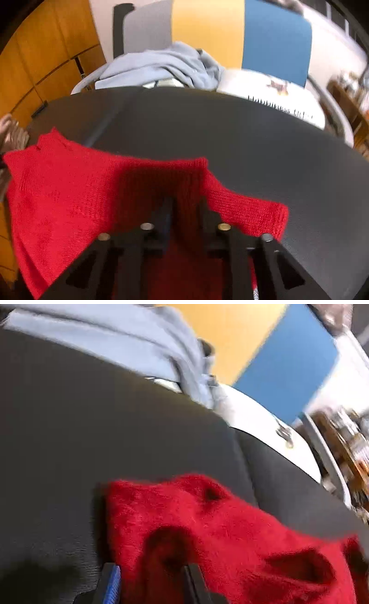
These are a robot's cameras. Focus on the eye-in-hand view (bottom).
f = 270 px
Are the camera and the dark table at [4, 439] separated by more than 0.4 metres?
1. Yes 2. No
2

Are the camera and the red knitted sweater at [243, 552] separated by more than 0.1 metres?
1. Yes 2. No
1

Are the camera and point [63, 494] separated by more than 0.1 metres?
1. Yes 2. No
1

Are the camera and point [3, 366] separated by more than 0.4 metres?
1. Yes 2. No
2

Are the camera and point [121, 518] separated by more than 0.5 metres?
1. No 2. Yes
1

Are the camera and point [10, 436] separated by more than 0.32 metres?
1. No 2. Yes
1

